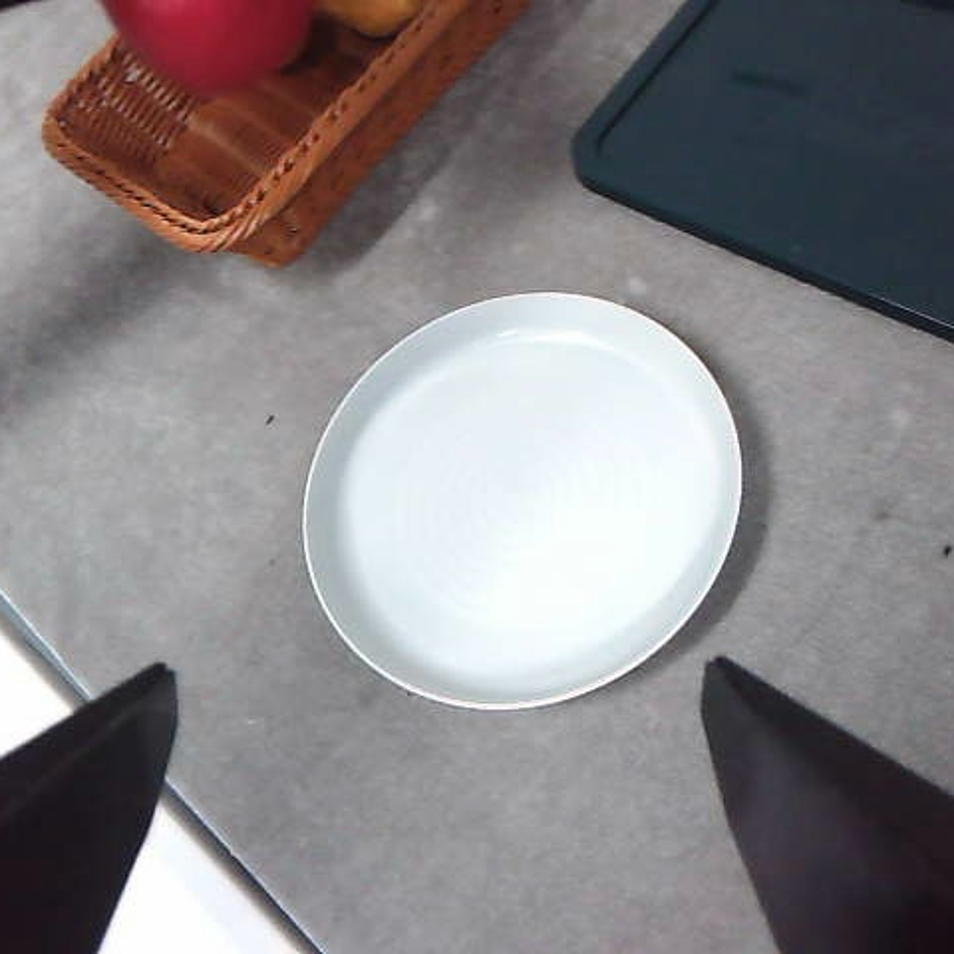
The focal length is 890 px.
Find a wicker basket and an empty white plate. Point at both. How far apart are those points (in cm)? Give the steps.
Wicker basket: at (265, 138), depth ≈ 52.5 cm
Empty white plate: at (523, 499), depth ≈ 38.3 cm
Offset in the image plane ≈ 24.9 cm
Depth offset = 52.5 - 38.3 = 14.2 cm
Straight-line distance = √(offset in the image plane² + depth offset²) = √(24.9² + 14.2²) = 28.7 cm
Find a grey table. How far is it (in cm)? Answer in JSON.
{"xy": [88, 378], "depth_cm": 50.8}
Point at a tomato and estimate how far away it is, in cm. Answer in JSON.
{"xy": [211, 34], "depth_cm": 32.1}
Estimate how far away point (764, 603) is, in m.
0.336
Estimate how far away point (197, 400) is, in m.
0.473
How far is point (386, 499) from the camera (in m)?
0.404
